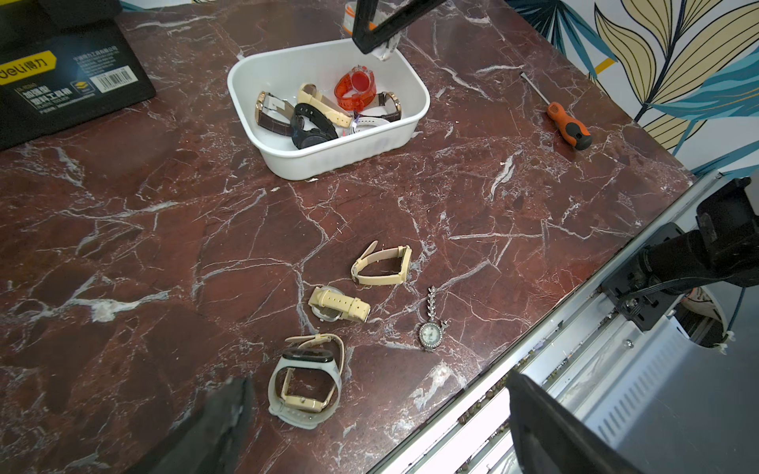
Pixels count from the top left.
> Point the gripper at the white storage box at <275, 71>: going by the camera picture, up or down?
up
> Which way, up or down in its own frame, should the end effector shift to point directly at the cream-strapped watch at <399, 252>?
down
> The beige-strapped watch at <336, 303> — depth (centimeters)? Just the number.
26.1
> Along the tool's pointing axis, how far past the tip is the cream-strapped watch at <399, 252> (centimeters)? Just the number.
21.3
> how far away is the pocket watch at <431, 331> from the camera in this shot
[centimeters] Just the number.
29.7
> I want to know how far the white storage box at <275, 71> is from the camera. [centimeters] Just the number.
36.9
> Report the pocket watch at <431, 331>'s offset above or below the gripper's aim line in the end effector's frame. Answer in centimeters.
down 13.6
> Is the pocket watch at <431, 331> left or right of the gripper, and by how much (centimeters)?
right 5.8
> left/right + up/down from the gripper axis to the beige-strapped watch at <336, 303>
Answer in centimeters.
left 4.2, then down 8.5
